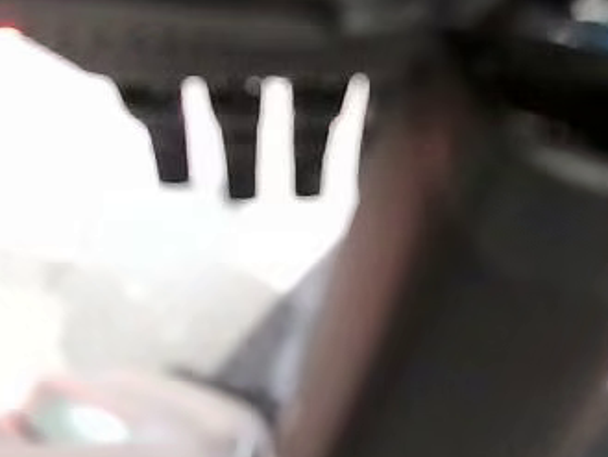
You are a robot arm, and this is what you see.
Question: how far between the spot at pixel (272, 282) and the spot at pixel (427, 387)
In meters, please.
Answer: That's roughly 0.426 meters.

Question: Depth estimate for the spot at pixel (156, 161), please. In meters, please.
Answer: Approximately 0.155 meters.

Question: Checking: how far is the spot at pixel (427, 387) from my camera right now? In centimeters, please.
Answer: Maybe 7.1 centimeters.

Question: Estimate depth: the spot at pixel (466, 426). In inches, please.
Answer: 2.9 inches or so.

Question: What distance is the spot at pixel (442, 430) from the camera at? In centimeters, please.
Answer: It's roughly 7.5 centimeters from the lens.

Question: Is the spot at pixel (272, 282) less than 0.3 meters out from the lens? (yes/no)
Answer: No

